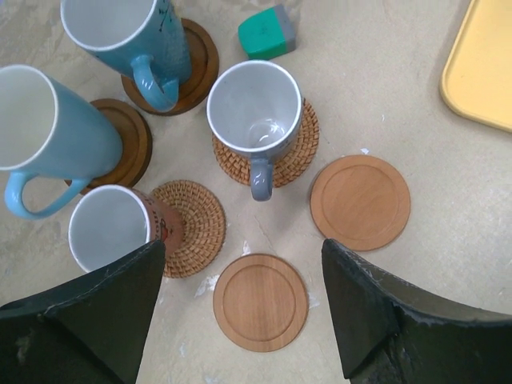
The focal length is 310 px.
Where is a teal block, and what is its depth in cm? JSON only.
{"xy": [266, 33], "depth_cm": 30.7}
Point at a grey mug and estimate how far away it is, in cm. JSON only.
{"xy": [254, 111], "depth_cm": 28.6}
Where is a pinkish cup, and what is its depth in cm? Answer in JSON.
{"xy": [112, 229], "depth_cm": 26.8}
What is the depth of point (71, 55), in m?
0.37
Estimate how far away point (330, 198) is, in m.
0.29
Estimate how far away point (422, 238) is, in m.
0.28
